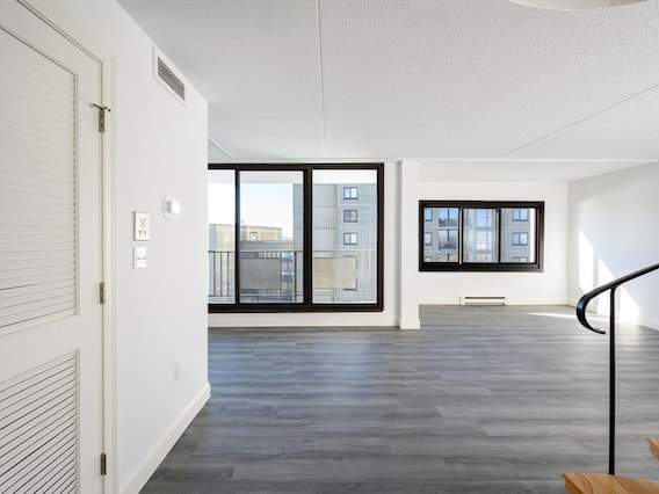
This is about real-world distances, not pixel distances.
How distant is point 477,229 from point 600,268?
2.19m

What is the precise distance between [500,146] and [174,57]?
12.0ft

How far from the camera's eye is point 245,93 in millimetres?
2699

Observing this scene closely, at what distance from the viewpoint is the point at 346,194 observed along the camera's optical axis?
526 centimetres

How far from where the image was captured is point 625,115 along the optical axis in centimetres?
300

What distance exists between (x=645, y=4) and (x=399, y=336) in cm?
386

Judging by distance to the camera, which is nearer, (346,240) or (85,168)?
(85,168)

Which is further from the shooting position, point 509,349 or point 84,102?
point 509,349

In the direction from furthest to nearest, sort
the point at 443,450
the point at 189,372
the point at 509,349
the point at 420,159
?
the point at 420,159
the point at 509,349
the point at 189,372
the point at 443,450

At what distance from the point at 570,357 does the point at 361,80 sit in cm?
365

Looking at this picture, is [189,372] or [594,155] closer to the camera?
[189,372]

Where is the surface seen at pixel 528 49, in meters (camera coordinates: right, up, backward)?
(1.17, 1.16, -1.98)

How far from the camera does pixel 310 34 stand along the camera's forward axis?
75.3 inches

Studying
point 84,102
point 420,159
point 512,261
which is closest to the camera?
point 84,102

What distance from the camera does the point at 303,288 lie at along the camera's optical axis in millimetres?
5218

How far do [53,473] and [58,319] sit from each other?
0.56 meters

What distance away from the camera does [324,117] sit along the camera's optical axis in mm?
3219

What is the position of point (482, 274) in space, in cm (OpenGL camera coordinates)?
(316, -56, -699)

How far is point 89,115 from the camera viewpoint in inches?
57.9

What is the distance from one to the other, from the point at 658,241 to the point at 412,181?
11.9 feet

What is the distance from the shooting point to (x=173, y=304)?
221 cm

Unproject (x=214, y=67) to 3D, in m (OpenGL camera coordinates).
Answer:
(-0.75, 1.18, -2.30)

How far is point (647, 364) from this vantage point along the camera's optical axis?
11.4 feet
